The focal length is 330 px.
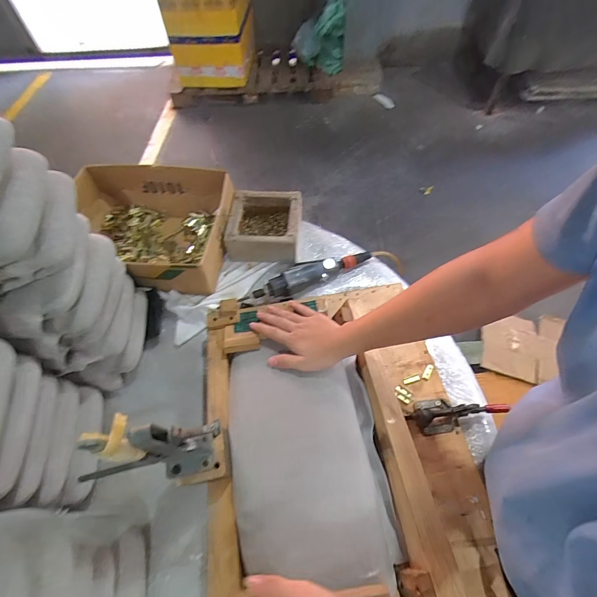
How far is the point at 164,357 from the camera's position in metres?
0.68

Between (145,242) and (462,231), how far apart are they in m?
1.71

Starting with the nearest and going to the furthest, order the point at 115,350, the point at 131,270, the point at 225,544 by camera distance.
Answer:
1. the point at 225,544
2. the point at 115,350
3. the point at 131,270

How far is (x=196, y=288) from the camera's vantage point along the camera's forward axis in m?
0.76

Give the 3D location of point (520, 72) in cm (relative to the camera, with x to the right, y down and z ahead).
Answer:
(138.1, -140.4, 206.0)

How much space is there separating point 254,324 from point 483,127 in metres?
2.38

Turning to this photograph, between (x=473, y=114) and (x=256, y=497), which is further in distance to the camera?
(x=473, y=114)

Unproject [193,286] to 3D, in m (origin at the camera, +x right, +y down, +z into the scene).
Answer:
(-0.239, -0.028, 0.754)

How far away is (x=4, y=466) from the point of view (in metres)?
0.41

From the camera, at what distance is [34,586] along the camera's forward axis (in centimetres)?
31.9

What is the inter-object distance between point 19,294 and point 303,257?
0.54 m

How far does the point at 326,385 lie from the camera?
56.3 centimetres

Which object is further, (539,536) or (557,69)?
(557,69)

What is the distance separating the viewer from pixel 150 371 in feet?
2.15

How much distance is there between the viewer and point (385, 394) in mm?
556

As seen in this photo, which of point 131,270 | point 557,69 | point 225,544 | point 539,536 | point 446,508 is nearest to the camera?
point 539,536

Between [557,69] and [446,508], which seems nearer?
[446,508]

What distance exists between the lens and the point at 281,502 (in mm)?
477

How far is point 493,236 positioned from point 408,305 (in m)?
1.77

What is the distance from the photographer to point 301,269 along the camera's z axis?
73.5 centimetres

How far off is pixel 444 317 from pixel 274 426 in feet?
0.99

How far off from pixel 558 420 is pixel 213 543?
46.3 cm

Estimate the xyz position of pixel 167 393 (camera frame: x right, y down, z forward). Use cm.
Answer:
(-25.9, 18.8, 65.4)
